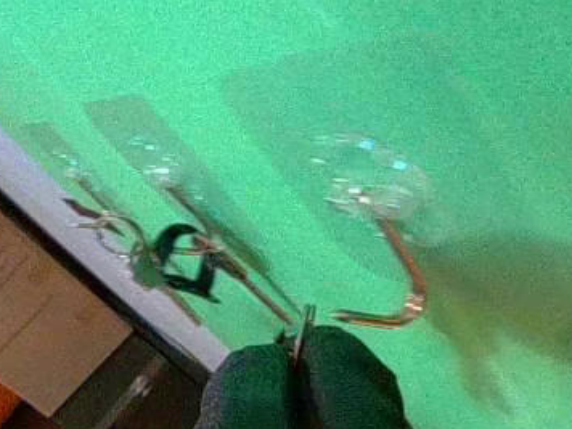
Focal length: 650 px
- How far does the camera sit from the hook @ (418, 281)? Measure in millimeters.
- The distance from the camera to the hook @ (418, 281) comes out to 115 millimeters.
